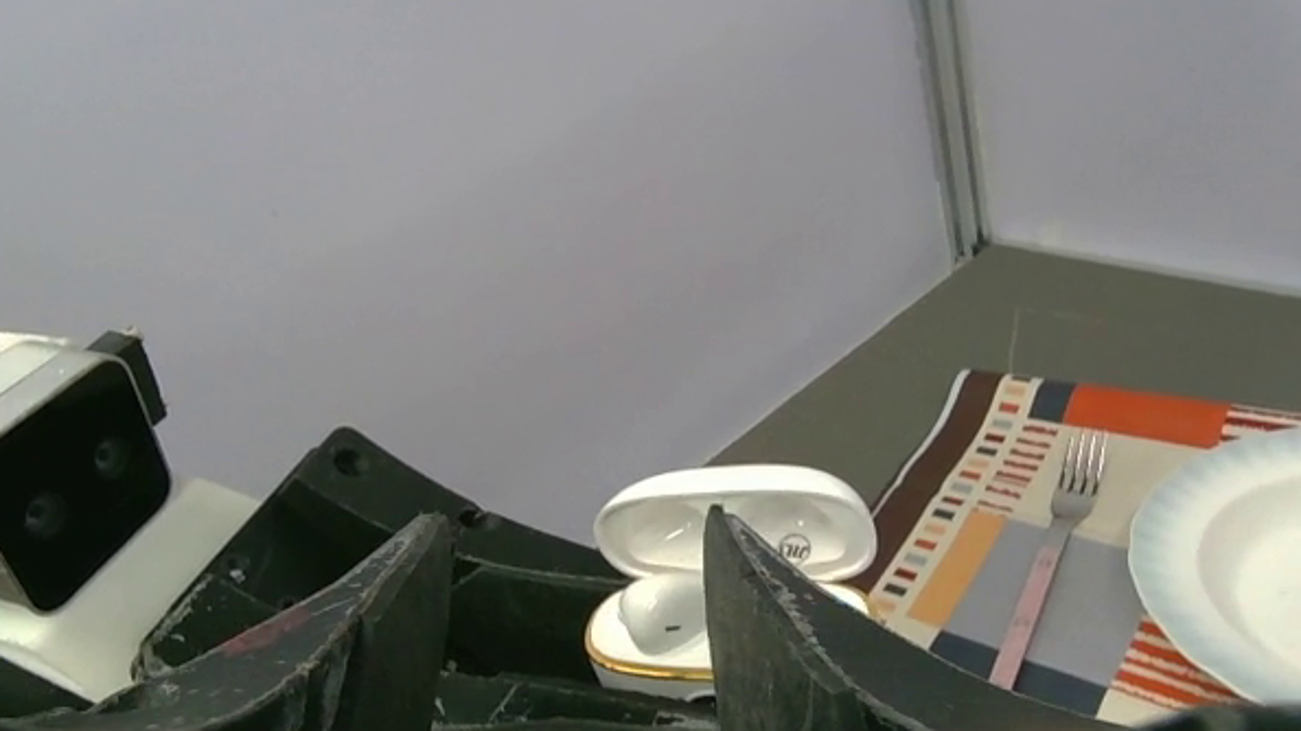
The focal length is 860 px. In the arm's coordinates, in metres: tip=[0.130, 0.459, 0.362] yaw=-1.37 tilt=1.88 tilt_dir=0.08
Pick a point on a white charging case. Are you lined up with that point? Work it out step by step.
White charging case: pixel (647, 637)
Where the gripper would land if it went straight down: (618, 619)
Error right in the image ≈ 0.005 m
Error up in the image ≈ -0.005 m
Image right, in the arm's axes = (cos(yaw), sin(yaw)) = (cos(-1.37), sin(-1.37)) = (0.199, -0.980)
Image up, in the arm's axes = (-sin(yaw), cos(yaw)) = (0.980, 0.199)
Move = error right × image right + error up × image up = 0.005 × (0.199, -0.980) + (-0.005) × (0.980, 0.199) = (-0.004, -0.006) m
Goal = tip + move = (0.130, 0.459) + (-0.004, -0.006) = (0.126, 0.453) m
Distance to move = √((-0.004)² + (-0.006)²) = 0.007 m
Lined up (within 0.02 m)? 0.007 < 0.02, so yes
